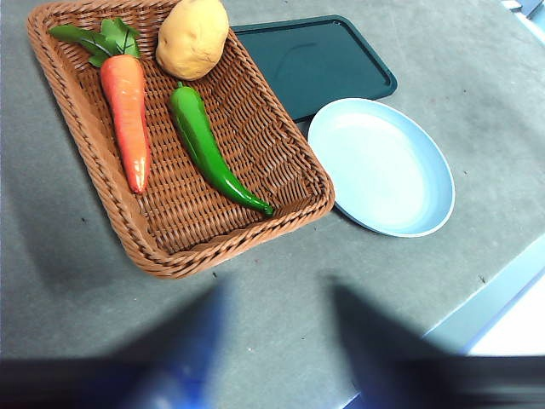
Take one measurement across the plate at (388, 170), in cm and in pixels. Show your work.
Real size ≈ 19.2 cm
Edges: (354, 98), (414, 236)
Size in the image = √((414 − 354)² + (236 − 98)²) = 150 px
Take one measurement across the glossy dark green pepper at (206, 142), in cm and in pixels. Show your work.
Real size ≈ 13.6 cm
Edges: (173, 92), (247, 206)
Size in the image = √((247 − 173)² + (206 − 92)²) = 136 px
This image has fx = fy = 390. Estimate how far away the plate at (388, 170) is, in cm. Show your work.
Distance = focal length × real size / size in the image = 390 × 19.2 / 150 = 49.9 cm
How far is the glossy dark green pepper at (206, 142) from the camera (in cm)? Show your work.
Distance = focal length × real size / size in the image = 390 × 13.6 / 136 = 39.0 cm
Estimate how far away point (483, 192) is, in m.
0.54
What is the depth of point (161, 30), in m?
0.40
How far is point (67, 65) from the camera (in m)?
0.38
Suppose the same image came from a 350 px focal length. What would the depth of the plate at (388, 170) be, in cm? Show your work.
Distance = focal length × real size / size in the image = 350 × 19.2 / 150 = 44.8 cm
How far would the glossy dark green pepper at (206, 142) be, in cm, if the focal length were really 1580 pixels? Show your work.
Distance = focal length × real size / size in the image = 1580 × 13.6 / 136 = 158.0 cm
